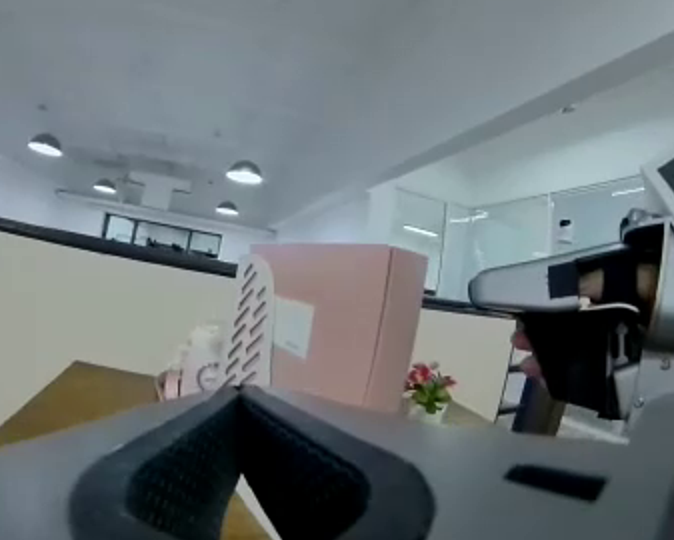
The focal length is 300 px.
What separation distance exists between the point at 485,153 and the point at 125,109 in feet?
18.145

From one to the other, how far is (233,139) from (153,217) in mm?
2884

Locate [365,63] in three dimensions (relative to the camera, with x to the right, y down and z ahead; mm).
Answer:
(455, -2336, 3115)

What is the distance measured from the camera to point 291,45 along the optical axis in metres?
2.827

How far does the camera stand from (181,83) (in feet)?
10.808

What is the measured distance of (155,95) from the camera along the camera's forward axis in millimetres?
3497

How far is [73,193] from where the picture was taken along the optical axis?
500.2 cm

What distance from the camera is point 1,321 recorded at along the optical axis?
41.6 centimetres

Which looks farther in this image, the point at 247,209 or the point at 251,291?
the point at 247,209

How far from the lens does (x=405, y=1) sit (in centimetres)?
224.1

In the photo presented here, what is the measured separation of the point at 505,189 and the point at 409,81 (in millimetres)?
2047

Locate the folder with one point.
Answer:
[349,317]

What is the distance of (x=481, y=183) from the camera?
4.119 meters

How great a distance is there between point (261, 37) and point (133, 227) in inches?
210.58

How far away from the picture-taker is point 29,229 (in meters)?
0.447

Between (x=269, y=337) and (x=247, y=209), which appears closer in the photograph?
(x=269, y=337)

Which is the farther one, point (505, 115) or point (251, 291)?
point (505, 115)

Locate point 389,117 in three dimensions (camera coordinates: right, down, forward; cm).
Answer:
(59.0, -151.1, 292.4)
